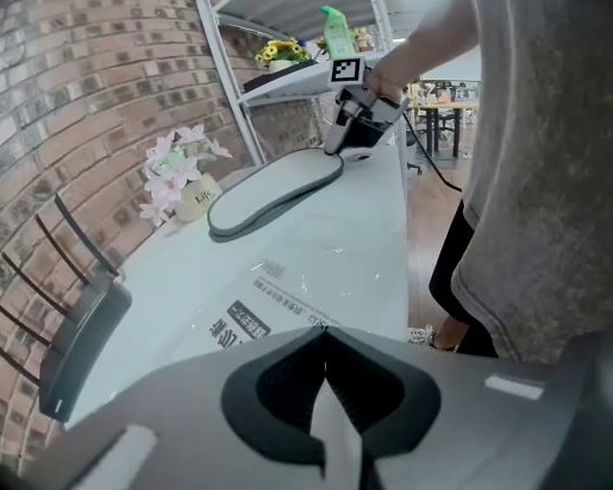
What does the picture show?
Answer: A person holds a gripper tool at one end of a flat, sole-shaped object on a white table, with a plastic package, a pot of flowers and a black device with antennas nearby, seen from above another gripper.
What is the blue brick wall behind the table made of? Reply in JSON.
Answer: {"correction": "The wall is not blue; it is reddish-brown.", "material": "brick"}
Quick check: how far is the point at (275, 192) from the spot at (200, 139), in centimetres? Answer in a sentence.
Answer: A straight line from the point at (275, 192) to the spot at (200, 139) would be 20.9 centimetres long.
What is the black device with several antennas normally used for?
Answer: It is a router, normally used to provide a wireless internet connection.
